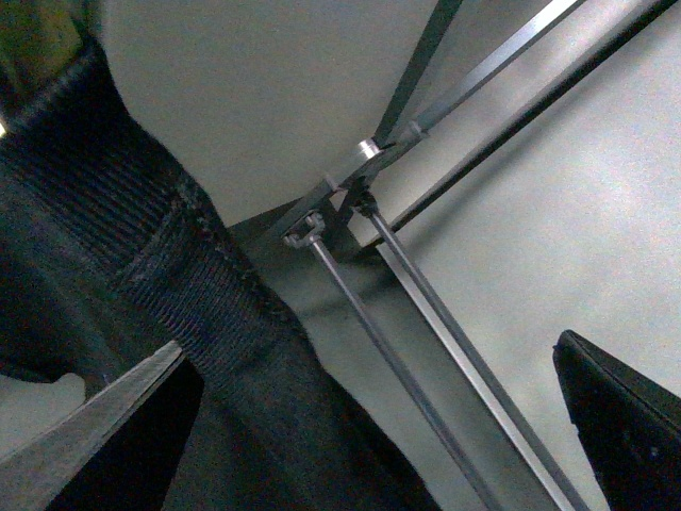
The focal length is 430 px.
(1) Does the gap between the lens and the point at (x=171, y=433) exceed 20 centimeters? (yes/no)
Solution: No
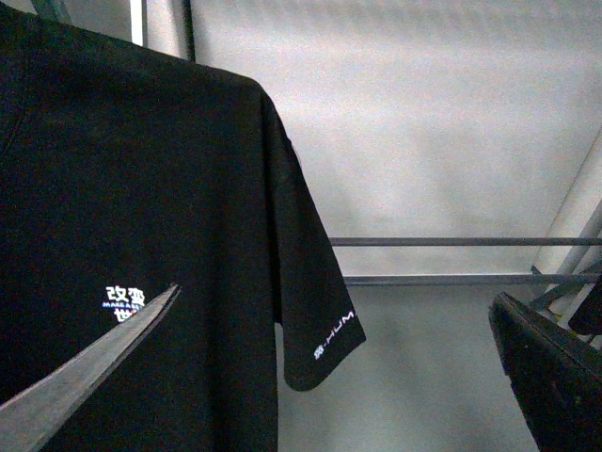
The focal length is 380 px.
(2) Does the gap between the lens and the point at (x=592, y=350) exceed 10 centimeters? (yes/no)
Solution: No
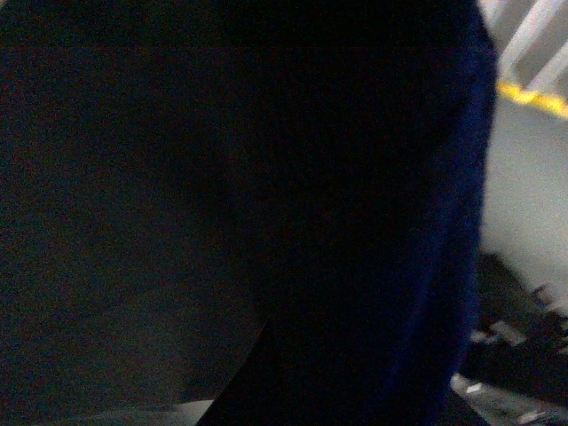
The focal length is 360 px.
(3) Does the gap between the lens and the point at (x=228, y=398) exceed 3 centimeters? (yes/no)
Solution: Yes
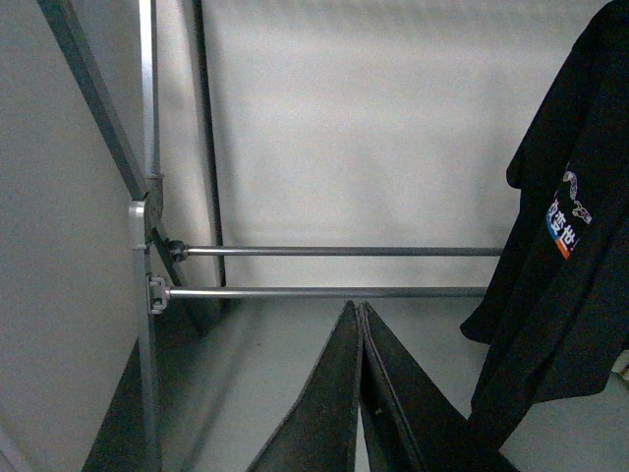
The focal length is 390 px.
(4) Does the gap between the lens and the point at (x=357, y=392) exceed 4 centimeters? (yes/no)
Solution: Yes
